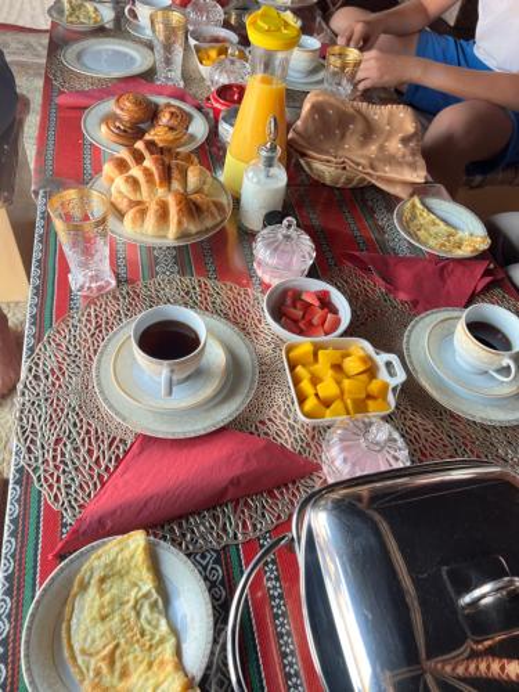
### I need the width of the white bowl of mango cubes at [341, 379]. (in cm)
Best guess: 10 cm.

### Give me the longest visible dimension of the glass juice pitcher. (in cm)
It measures roughly 28 cm.

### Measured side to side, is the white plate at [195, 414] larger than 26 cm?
No.

